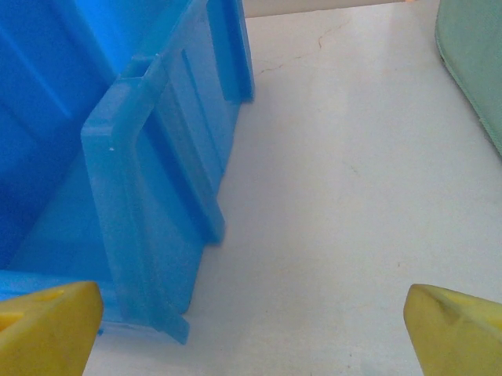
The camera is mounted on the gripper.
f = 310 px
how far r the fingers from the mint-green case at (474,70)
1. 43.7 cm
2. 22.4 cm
2. 22.4 cm
